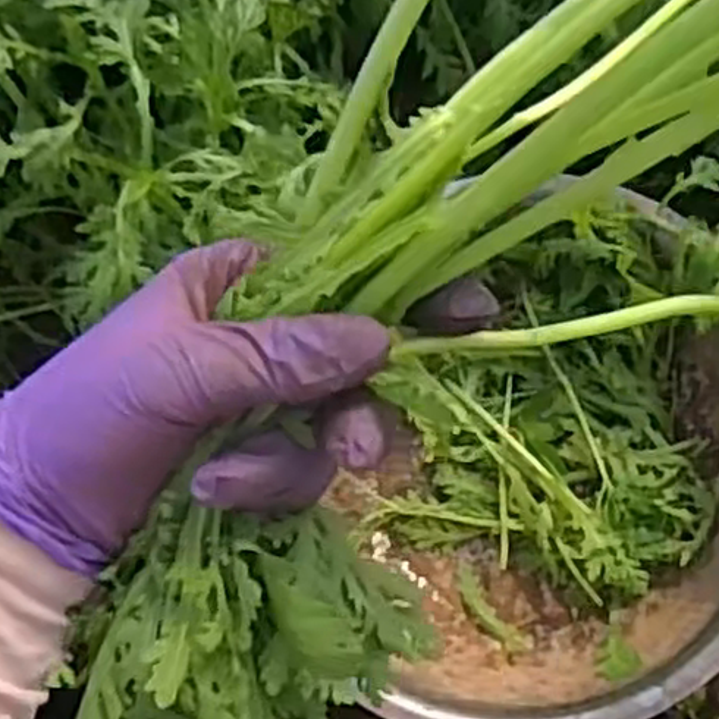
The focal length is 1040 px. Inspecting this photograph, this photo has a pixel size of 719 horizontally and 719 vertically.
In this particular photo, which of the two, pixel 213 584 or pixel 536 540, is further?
pixel 536 540

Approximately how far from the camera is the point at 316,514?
324 millimetres

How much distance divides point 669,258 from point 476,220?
410mm

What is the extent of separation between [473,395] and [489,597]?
141mm

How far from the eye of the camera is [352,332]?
0.906ft

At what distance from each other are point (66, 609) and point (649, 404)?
0.468 metres

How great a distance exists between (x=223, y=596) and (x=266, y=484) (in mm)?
35

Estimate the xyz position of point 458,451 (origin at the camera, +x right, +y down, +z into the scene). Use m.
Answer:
(0.071, 0.065, 0.721)

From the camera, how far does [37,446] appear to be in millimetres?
296

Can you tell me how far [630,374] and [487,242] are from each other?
1.456ft

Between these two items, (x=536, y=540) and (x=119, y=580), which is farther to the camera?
(x=536, y=540)

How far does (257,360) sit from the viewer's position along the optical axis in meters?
0.278

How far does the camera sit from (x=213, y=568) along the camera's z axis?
0.303m

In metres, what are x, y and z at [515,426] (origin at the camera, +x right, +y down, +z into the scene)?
(0.110, 0.047, 0.716)

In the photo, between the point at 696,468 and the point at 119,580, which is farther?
the point at 696,468

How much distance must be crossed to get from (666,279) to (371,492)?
0.826 ft

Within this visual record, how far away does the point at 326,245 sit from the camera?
0.291m

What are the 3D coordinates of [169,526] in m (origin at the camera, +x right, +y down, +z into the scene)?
(-0.052, 0.048, 0.304)

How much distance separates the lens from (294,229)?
0.298 metres

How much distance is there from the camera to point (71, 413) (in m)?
0.292

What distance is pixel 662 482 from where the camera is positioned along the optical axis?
0.664 m
